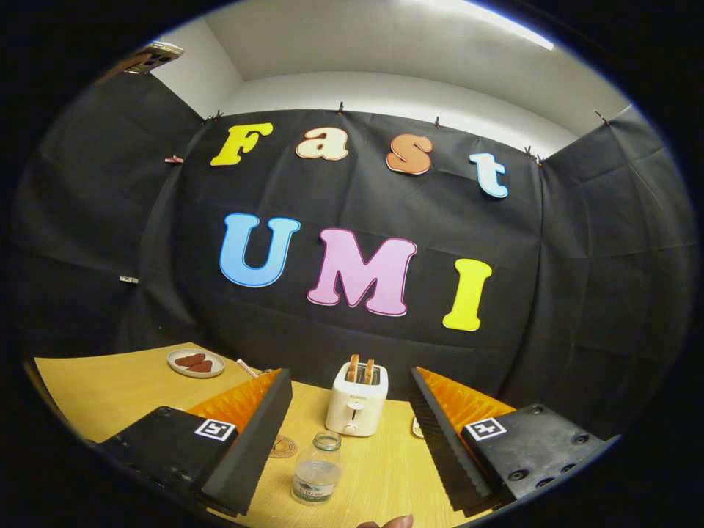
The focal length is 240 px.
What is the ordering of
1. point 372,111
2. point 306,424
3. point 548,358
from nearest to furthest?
point 306,424
point 548,358
point 372,111

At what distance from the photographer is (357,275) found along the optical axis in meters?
0.798

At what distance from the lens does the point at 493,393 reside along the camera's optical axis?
693 mm

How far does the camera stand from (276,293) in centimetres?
81.0

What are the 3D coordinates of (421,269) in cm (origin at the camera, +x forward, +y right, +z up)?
(79.4, 23.5, -2.0)

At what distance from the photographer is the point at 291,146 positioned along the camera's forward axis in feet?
3.059

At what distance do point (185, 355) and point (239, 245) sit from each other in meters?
0.515

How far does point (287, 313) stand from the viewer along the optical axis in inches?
31.25

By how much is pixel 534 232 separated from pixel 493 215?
0.703 ft

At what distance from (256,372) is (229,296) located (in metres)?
0.342

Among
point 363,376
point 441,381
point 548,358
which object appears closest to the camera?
point 441,381

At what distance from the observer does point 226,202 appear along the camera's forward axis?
899 millimetres

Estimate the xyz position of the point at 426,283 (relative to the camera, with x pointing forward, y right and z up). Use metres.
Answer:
(0.784, 0.251, -0.074)

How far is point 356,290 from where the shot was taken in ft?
2.586

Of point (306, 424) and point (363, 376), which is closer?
point (306, 424)

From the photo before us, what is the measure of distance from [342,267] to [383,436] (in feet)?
1.979

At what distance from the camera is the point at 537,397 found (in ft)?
1.909

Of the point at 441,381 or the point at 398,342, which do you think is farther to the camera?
the point at 398,342

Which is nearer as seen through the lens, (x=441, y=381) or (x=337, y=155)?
(x=441, y=381)

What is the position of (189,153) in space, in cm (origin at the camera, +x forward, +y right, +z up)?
(98.3, -91.1, 72.4)

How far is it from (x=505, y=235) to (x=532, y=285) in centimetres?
25.6

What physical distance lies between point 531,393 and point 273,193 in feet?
4.525

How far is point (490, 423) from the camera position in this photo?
2.32 inches
